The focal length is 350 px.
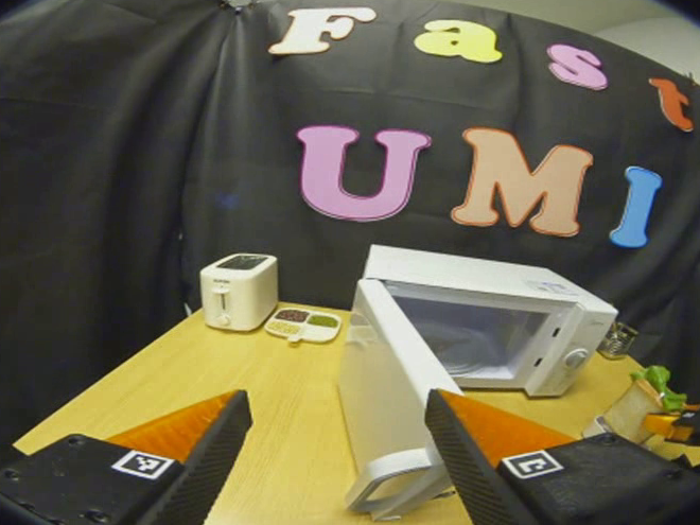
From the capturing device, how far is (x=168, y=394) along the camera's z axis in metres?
0.451

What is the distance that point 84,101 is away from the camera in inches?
17.32

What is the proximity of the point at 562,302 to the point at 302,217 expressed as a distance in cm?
61.1

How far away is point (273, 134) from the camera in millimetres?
755

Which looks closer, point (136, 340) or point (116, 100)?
point (116, 100)

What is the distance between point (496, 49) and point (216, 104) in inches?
28.78

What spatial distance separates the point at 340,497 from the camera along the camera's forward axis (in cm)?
30.5

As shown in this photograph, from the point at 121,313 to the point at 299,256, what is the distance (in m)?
0.492

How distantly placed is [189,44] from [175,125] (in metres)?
0.267

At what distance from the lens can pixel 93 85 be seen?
443 millimetres

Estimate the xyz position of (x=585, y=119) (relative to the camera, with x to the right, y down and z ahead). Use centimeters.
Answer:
(62.8, -43.6, 66.0)

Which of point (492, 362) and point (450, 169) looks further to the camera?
point (450, 169)

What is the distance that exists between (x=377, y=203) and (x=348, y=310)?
327 millimetres

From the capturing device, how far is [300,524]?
257mm

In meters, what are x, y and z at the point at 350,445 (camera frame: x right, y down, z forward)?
(0.002, 0.288, 0.405)

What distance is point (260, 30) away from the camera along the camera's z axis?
66.3 cm

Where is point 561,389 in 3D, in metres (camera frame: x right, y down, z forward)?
(0.383, 0.255, 0.481)

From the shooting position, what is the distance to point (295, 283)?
34.61 inches

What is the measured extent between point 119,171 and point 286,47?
1.725 feet

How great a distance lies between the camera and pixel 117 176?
595 millimetres
